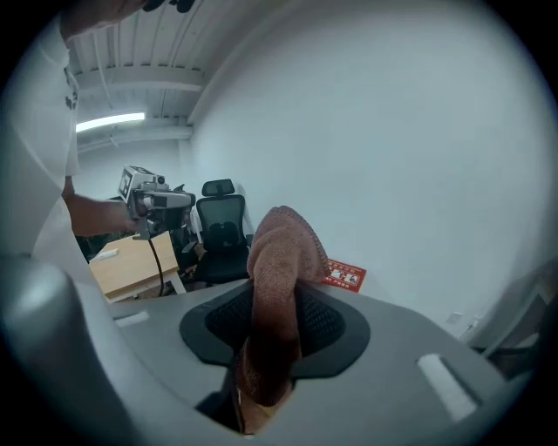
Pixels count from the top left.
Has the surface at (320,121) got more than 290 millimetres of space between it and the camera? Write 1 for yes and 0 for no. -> 1
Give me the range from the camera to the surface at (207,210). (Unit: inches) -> Roughly 45.4 inches from the viewpoint.
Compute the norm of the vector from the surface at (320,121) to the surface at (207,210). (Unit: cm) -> approx 114.1 centimetres
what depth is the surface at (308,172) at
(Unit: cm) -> Somewhere near 73.4 centimetres.
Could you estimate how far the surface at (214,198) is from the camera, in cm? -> Close to 116.5 centimetres.
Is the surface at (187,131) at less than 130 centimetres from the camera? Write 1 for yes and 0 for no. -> 0
